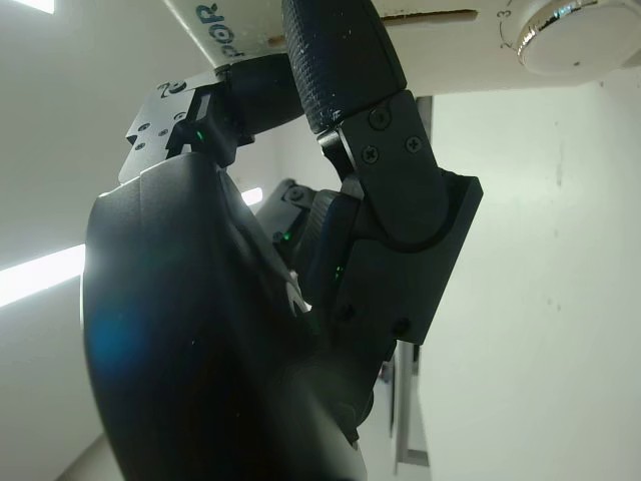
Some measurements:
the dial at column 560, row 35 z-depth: 8 cm
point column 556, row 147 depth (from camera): 18 cm
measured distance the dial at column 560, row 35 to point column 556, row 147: 12 cm
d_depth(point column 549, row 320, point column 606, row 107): 5 cm
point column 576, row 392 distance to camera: 16 cm
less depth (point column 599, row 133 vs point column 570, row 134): point column 599, row 133
